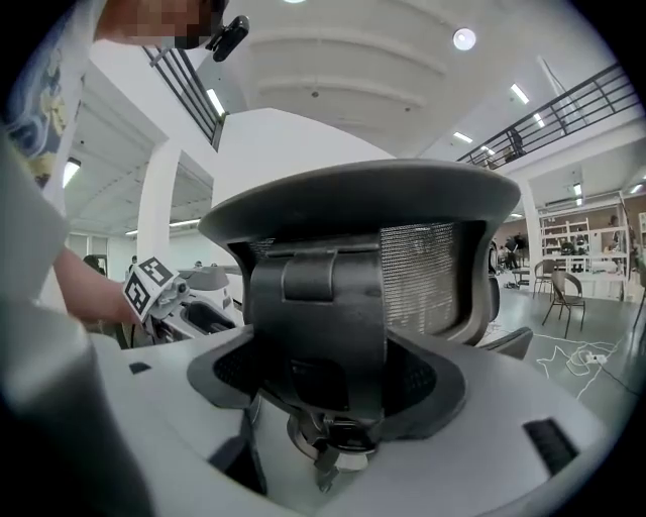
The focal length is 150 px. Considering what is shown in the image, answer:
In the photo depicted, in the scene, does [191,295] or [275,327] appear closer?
[275,327]

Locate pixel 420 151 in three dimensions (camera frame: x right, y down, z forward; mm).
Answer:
(4001, -4296, 5009)

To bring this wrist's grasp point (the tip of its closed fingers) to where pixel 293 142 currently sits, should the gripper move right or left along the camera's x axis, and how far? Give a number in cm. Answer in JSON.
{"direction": "left", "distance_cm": 44.1}

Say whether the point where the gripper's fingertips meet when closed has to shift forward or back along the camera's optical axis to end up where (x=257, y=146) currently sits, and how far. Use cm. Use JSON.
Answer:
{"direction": "forward", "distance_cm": 175.0}

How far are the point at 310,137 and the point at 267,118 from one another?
2.720 feet

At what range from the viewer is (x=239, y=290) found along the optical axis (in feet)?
4.104

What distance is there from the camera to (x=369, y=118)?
4.185 metres

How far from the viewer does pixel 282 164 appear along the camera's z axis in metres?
1.881

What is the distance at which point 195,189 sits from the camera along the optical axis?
2.144m

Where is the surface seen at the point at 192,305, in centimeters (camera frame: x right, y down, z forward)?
(-23.1, 8.8, 21.2)

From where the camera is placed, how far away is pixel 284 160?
188.4 cm

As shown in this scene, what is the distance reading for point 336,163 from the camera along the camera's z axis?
76.93 inches

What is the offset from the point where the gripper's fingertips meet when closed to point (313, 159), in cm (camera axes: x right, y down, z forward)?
(-14.3, -139.5, 181.5)

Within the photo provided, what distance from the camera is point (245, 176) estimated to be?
72.44 inches

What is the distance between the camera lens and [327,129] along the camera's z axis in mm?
1963

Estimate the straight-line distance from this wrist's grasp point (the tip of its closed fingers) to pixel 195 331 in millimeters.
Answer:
217

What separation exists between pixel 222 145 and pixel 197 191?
1.035 metres

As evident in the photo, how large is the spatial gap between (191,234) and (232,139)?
2818 millimetres

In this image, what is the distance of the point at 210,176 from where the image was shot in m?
1.742

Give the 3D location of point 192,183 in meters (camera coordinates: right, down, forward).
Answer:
(-2.139, -1.168, 1.881)

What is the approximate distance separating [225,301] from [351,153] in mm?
2350

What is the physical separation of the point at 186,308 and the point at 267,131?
265.5 centimetres

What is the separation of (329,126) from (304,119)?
0.419 meters

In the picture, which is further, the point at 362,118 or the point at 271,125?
the point at 362,118

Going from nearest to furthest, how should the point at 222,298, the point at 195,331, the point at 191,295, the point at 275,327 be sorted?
1. the point at 275,327
2. the point at 195,331
3. the point at 191,295
4. the point at 222,298

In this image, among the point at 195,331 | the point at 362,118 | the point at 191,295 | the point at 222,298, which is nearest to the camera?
the point at 195,331

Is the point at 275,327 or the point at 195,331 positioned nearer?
the point at 275,327
